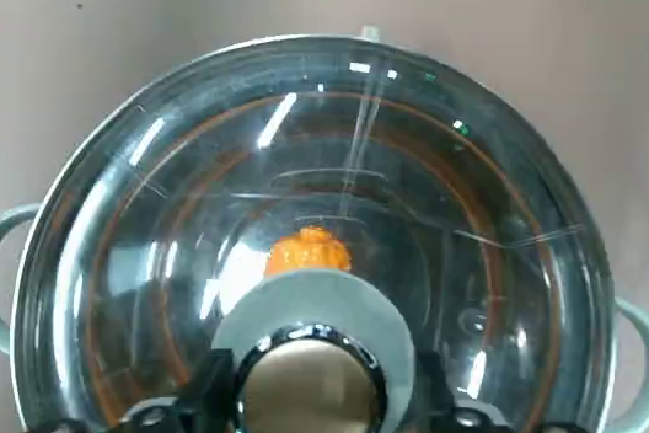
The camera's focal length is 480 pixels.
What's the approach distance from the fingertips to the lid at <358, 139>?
0.072m.
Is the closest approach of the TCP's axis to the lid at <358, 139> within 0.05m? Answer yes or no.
No.
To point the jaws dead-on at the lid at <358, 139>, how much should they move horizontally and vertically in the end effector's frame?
0.010m to the right and 0.077m up.
